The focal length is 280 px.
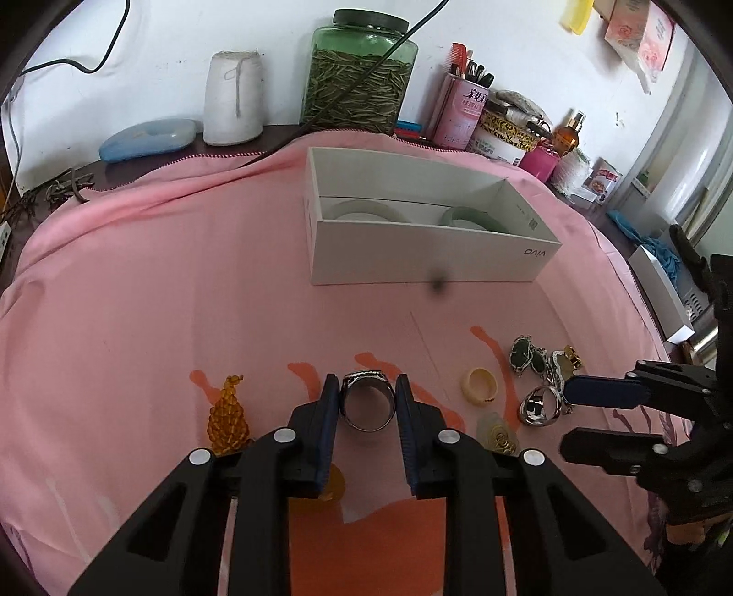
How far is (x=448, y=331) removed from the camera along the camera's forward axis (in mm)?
164

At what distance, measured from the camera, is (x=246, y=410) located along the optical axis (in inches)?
4.47

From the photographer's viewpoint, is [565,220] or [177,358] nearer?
[177,358]

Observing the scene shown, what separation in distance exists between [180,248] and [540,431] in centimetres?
25.6

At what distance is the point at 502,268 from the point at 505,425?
11.1cm

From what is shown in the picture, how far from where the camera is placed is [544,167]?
37.6 centimetres

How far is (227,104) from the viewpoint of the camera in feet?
0.697

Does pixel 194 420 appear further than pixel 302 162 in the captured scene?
No

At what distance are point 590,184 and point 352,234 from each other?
773 millimetres

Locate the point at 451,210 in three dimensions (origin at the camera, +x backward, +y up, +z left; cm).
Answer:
(-22.3, 8.7, -7.1)

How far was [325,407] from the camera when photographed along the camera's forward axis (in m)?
0.095

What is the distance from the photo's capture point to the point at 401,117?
35.0 centimetres

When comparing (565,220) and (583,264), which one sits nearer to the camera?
(583,264)

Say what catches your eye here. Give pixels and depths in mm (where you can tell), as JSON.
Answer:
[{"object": "silver ring", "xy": [368, 400]}, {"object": "orange disc", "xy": [332, 486]}, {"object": "pink cloth", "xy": [161, 298], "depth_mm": 132}, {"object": "glass jar", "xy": [360, 76]}]

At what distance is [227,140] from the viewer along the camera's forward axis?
246 mm

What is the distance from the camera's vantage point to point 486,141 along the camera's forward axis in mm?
338

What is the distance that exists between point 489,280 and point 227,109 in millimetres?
310

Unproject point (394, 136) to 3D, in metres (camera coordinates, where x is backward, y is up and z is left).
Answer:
(-0.326, 0.237, -0.037)
